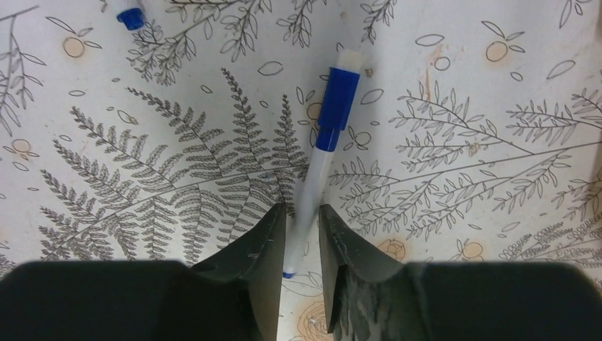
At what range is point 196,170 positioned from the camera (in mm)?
147

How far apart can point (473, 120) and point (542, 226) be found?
7.0 centimetres

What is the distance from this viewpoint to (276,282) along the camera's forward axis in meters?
0.091

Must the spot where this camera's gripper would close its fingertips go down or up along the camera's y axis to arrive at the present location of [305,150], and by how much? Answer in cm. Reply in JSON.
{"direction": "up", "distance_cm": 2.9}

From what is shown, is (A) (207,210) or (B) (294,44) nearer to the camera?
(B) (294,44)

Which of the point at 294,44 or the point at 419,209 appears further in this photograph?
the point at 419,209

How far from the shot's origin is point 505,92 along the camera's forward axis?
133 millimetres

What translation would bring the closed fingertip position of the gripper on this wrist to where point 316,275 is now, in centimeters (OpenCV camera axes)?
(0.8, 3.7, 1.8)

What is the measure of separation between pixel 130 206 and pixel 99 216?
0.019m

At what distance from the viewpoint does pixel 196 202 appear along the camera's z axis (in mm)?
153

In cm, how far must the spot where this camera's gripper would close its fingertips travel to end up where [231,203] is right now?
3.6

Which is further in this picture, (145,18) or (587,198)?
(587,198)

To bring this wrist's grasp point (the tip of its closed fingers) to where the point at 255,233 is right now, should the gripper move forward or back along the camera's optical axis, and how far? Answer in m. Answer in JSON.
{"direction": "back", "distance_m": 0.047}

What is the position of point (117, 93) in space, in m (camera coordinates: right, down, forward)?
(-0.083, -0.036, 0.135)

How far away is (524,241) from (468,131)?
0.228 feet

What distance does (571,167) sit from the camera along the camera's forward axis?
0.144 meters

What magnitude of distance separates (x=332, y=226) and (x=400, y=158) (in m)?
0.055

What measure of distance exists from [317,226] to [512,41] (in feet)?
0.386

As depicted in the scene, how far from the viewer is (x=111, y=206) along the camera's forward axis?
0.154 m

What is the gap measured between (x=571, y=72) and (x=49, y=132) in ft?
0.766

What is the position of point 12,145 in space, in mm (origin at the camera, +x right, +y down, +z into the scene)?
(-138, -14, 143)

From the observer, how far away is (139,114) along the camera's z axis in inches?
5.42

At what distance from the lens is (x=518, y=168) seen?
0.144 meters

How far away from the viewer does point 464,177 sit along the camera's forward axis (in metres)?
0.146

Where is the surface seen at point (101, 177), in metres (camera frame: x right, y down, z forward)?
(-0.099, 0.002, 0.148)
